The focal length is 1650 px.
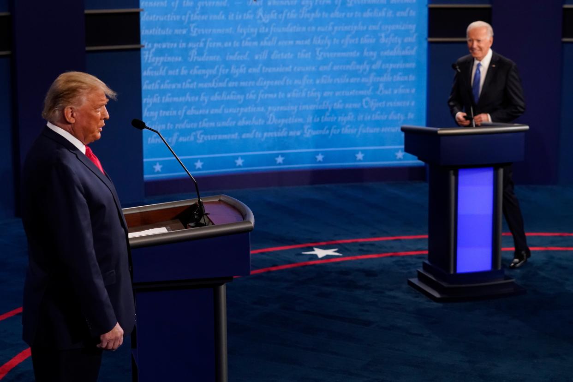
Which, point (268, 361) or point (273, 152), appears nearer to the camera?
point (268, 361)

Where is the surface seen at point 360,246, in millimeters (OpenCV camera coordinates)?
(607, 458, 13641)

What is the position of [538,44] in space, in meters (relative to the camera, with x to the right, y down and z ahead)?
(2.80, -1.63, 18.42)

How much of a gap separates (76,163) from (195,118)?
13302mm

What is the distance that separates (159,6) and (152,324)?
11.8m

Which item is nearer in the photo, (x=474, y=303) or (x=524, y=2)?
(x=474, y=303)

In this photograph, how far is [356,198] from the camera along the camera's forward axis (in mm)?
17656

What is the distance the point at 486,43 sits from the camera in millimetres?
11594

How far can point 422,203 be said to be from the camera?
56.2 feet

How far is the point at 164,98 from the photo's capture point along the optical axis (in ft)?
58.7

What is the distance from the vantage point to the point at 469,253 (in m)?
10.7

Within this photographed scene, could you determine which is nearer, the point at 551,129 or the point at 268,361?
the point at 268,361

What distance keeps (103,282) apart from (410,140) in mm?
6524

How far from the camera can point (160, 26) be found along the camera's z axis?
17.6m

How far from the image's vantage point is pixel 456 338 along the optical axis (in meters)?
9.16

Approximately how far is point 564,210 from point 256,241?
380 centimetres

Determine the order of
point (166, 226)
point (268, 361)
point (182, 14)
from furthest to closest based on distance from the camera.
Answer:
1. point (182, 14)
2. point (268, 361)
3. point (166, 226)

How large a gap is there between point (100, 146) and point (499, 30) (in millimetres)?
4759

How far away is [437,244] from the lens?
10937mm

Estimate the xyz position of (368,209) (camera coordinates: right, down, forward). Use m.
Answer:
(0.82, 0.18, 16.61)

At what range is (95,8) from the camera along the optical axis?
646 inches

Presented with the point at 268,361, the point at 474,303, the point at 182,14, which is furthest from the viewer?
the point at 182,14

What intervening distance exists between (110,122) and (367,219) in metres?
2.89
